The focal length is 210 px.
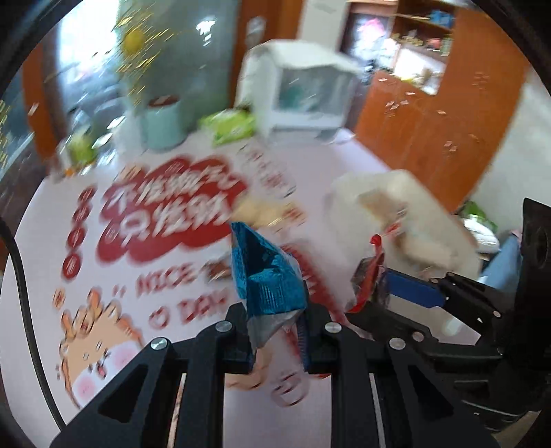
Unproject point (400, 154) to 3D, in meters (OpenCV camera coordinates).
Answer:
(1.122, -0.708, 1.550)

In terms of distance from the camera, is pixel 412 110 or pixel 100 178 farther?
pixel 412 110

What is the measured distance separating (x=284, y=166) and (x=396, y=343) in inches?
18.00

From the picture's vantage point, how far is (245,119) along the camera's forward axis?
502 millimetres

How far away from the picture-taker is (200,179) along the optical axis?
1.337ft

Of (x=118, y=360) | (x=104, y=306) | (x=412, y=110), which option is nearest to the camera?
(x=118, y=360)

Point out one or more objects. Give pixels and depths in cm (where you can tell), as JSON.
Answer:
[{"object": "green tissue pack", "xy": [229, 126], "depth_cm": 47.9}, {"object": "blue foil snack packet", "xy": [267, 276]}, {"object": "cartoon tablecloth", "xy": [165, 214], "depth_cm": 33.7}, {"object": "white appliance", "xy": [307, 97], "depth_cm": 44.7}, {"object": "mint canister", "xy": [162, 124], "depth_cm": 41.2}, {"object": "white bin", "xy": [396, 186], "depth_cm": 42.4}]

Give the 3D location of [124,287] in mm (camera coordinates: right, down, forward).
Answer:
(-214, 77, 242)

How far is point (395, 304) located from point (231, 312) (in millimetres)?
278

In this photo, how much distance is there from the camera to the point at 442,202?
4.282 feet

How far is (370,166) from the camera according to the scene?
0.56 metres

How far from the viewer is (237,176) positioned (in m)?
0.43

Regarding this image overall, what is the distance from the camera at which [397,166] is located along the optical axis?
5.321ft

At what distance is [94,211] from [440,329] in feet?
2.24

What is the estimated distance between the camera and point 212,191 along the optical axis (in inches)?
15.26

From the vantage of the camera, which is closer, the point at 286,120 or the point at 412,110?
the point at 286,120

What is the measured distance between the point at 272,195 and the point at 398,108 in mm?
1791

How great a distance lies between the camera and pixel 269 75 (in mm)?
386
